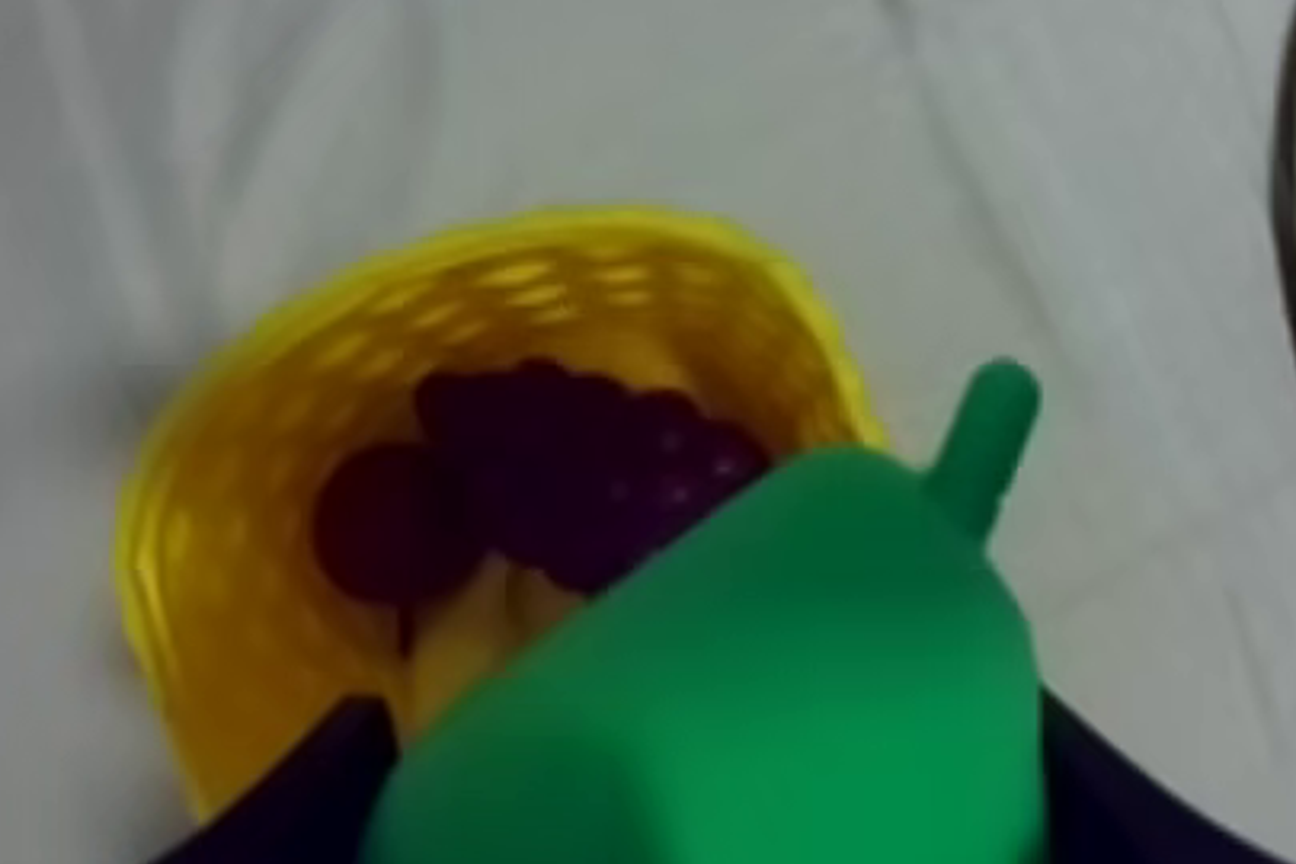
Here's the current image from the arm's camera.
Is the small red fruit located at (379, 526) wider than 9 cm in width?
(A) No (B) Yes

(A) No

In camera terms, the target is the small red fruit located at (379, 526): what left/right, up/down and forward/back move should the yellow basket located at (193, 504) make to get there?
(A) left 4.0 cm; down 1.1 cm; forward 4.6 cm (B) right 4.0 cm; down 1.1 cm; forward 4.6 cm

(B) right 4.0 cm; down 1.1 cm; forward 4.6 cm

